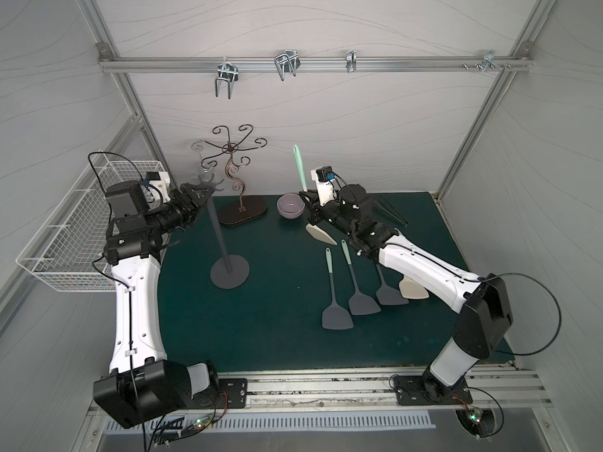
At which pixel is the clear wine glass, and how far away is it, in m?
(198, 145), 0.937 m
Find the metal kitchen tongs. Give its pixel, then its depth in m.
(405, 222), 1.143 m
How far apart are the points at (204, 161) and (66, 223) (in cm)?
39.2
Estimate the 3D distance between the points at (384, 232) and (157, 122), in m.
0.888
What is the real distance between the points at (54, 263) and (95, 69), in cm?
55.3
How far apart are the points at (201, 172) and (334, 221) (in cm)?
58.4
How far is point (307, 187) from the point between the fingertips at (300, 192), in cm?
2.7
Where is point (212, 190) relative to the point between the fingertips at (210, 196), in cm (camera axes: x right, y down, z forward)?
1.6, -1.3, -3.3
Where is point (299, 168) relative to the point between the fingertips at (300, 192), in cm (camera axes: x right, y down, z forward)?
-0.3, -5.8, -4.3
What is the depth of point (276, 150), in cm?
113.7
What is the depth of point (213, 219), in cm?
77.6
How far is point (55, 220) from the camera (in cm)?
62.7
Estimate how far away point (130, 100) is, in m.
0.896
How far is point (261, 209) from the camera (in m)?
1.166
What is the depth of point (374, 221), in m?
0.637
